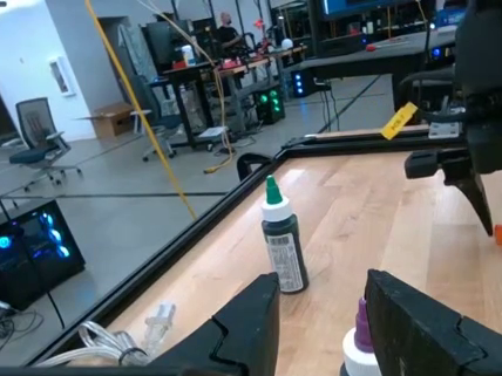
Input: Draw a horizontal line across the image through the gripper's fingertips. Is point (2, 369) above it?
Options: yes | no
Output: no
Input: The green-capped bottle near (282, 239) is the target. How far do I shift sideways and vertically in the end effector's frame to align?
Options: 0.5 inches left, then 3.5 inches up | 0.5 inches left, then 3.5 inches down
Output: 0.5 inches left, then 3.5 inches down
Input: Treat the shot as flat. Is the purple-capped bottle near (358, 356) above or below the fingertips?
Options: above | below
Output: below
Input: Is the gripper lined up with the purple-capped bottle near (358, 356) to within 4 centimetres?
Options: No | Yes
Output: No
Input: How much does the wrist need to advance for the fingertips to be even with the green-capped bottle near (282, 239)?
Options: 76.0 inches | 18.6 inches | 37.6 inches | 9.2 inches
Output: 9.2 inches
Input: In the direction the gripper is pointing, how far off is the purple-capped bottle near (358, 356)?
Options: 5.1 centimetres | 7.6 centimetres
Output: 7.6 centimetres
